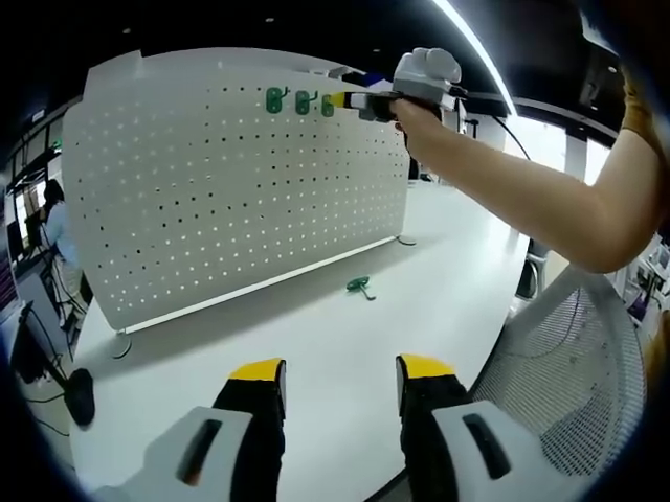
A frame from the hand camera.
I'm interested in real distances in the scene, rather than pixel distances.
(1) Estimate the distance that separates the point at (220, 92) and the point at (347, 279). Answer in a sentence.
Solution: The distance separating the point at (220, 92) and the point at (347, 279) is roughly 0.384 metres.
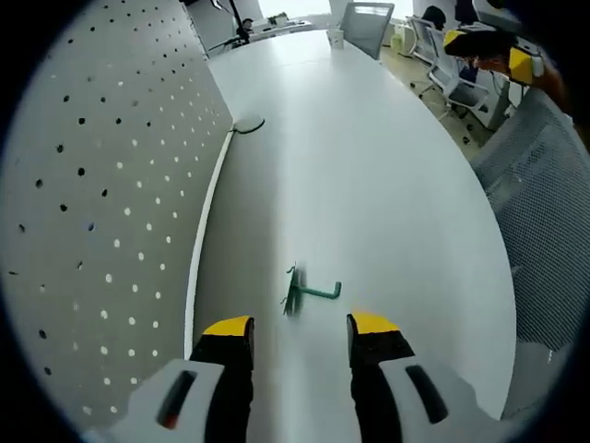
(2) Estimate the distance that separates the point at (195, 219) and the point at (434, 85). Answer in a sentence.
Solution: The distance separating the point at (195, 219) and the point at (434, 85) is roughly 2.657 metres.
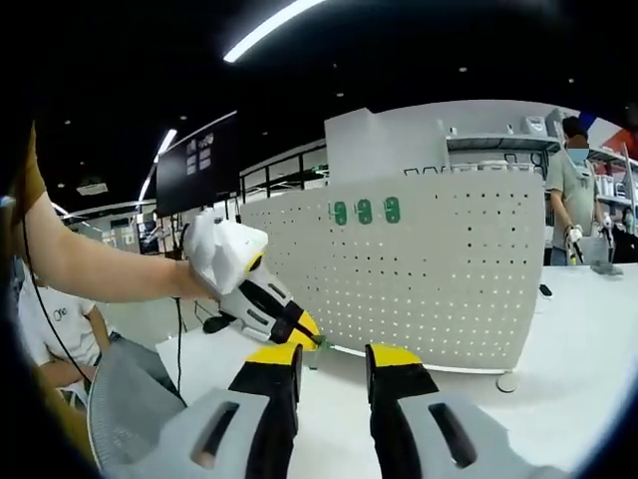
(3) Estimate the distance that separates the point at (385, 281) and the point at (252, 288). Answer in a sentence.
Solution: The distance separating the point at (385, 281) and the point at (252, 288) is roughly 0.237 metres.
